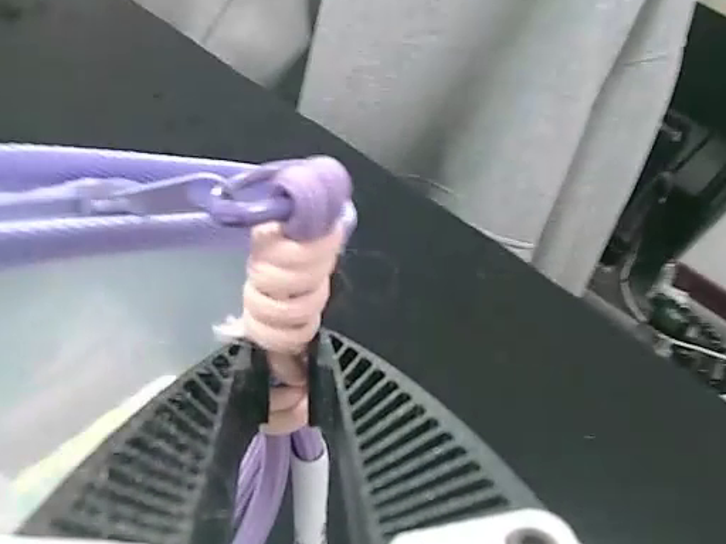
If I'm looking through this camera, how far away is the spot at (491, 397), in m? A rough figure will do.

0.36

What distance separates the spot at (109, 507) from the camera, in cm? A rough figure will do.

8

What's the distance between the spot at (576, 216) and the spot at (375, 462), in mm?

579

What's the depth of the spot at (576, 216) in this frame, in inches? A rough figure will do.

25

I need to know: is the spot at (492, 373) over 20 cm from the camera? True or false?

true

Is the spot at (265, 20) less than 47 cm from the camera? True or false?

false

